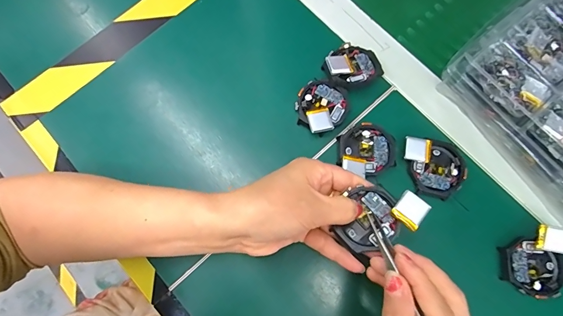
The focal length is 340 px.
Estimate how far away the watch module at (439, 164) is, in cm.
30.6
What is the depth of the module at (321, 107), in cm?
32.0
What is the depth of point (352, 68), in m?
0.320
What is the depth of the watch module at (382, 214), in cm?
25.6
